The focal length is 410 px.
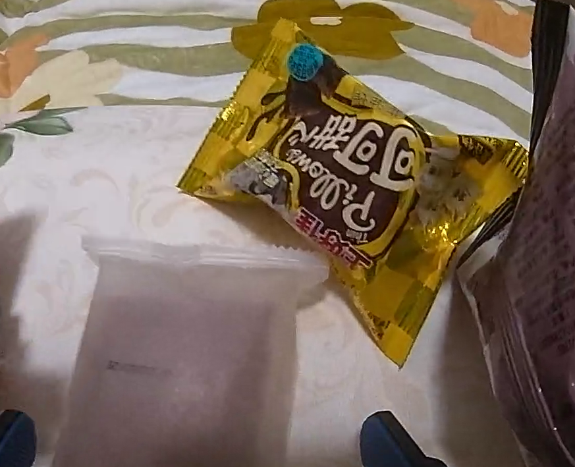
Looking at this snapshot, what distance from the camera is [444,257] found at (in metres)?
0.13

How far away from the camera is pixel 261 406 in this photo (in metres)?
0.10

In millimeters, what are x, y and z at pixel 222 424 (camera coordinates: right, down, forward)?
(-15, 48, 93)

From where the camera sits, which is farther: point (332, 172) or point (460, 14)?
point (460, 14)

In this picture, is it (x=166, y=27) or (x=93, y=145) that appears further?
(x=166, y=27)

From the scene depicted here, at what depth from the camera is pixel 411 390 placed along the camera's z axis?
0.13 meters

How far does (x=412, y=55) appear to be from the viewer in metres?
0.54

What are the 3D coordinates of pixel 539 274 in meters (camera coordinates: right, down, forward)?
(0.057, 0.006, 0.077)

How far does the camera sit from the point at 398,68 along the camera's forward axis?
1.685ft

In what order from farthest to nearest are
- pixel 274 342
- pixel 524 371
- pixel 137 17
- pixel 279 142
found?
pixel 137 17, pixel 279 142, pixel 274 342, pixel 524 371

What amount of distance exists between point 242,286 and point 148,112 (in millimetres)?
143

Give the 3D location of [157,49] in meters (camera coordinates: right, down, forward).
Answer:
(-0.180, -0.289, 0.553)

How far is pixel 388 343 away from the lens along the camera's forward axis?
13.6 cm

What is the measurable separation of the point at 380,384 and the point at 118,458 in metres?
0.09

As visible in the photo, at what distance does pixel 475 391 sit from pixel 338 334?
0.06m

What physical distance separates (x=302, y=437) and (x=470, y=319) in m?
0.08

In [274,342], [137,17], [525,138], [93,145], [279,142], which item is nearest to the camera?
[274,342]

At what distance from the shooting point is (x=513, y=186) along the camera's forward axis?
119mm

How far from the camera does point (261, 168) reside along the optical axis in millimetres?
140

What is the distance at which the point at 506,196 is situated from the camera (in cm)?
12.1

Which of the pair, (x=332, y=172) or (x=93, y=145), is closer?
(x=332, y=172)

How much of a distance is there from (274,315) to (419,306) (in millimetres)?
51

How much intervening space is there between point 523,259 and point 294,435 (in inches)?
3.49
